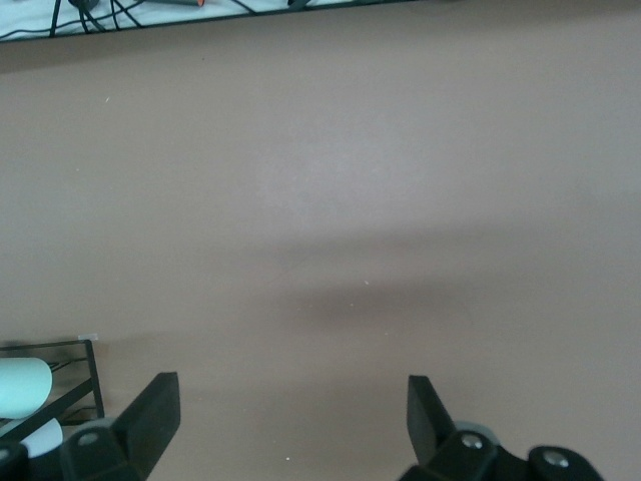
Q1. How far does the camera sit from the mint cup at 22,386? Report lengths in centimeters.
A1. 48.4 centimeters

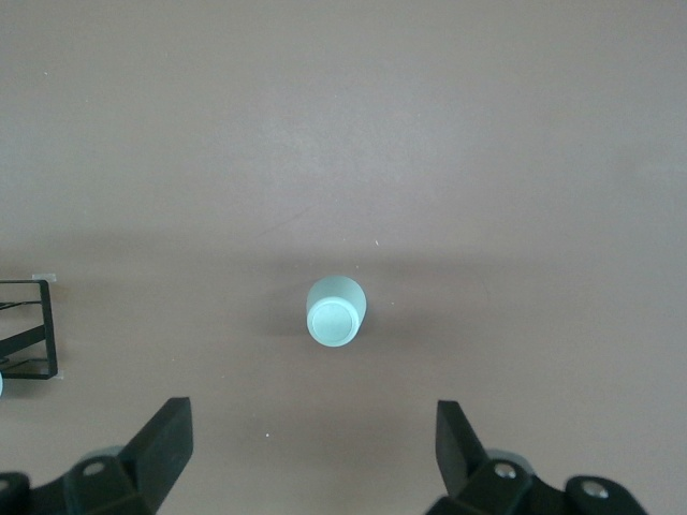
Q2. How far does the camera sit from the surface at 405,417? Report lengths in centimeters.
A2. 55.2 centimeters

